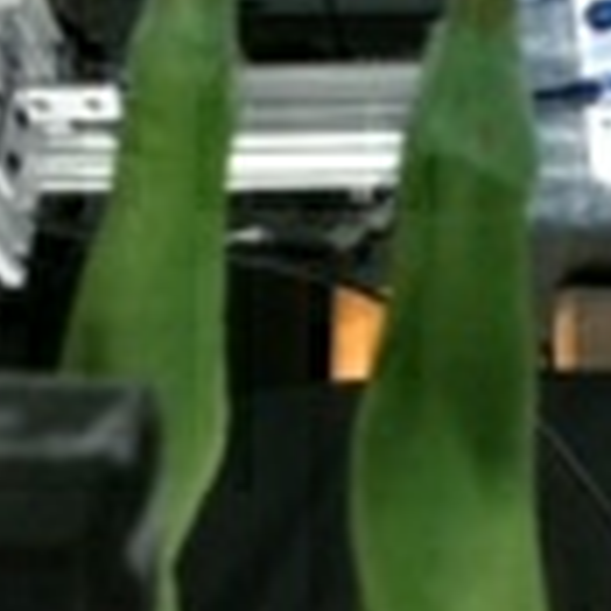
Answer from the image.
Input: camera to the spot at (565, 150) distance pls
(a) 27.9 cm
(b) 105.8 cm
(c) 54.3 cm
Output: c
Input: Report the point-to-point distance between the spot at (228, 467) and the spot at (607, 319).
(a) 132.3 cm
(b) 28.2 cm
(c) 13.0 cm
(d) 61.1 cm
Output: a
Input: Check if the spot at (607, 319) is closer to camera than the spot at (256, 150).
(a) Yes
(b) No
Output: b
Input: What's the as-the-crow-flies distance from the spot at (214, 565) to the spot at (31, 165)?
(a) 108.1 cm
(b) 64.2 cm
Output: b
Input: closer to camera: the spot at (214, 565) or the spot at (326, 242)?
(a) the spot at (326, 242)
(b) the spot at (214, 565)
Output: b
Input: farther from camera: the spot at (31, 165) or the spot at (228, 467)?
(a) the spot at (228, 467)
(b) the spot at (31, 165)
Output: a
